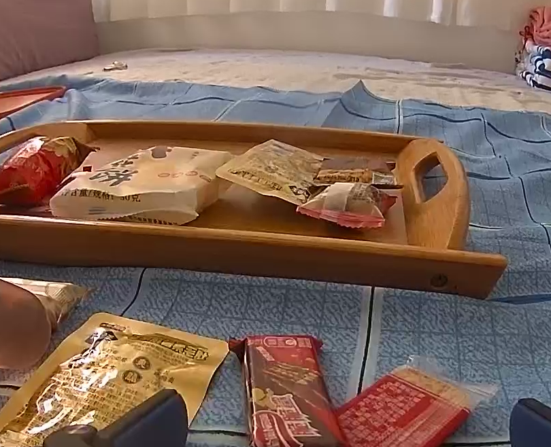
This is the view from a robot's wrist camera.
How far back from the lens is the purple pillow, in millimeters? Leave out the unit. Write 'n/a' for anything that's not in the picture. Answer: 1402
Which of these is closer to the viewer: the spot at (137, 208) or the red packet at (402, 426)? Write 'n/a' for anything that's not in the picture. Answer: red packet at (402, 426)
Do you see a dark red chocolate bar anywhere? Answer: yes
